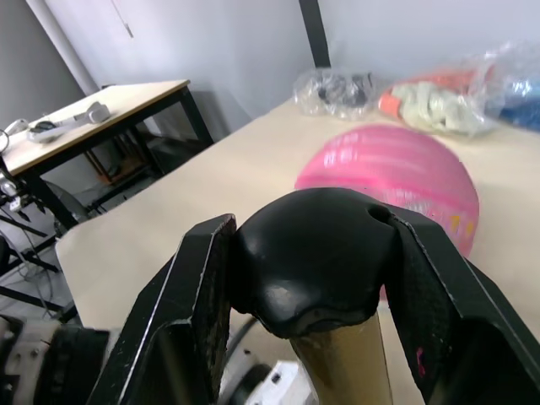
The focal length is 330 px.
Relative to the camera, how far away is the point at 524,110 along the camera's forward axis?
484 millimetres

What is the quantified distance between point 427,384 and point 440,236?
1.20 inches

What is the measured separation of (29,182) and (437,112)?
1359 mm

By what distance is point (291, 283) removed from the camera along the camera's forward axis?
71mm

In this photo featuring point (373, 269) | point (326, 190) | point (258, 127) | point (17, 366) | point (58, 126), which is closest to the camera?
point (373, 269)

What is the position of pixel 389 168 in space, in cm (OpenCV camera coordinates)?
(9.7, -2.4, 27.3)

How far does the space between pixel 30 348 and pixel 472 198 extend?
0.36m

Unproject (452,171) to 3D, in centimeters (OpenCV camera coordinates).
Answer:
(15.4, -2.2, 28.1)

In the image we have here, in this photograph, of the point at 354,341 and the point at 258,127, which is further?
the point at 258,127

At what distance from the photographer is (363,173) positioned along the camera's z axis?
10.98 inches

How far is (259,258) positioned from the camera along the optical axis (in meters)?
0.08

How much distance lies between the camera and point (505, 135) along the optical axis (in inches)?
19.60

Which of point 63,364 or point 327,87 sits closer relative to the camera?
point 63,364

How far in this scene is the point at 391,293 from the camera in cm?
8.5

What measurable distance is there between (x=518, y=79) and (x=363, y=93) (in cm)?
27.6

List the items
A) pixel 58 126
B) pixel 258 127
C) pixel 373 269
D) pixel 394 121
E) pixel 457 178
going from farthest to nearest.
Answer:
pixel 58 126 > pixel 258 127 > pixel 394 121 > pixel 457 178 > pixel 373 269

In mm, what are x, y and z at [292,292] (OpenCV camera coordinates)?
(4, 20, 70)

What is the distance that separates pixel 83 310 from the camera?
0.50 meters

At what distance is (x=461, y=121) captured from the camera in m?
0.51

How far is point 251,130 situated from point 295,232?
2.700 ft

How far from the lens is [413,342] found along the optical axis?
72 millimetres

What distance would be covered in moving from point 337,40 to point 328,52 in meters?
0.05
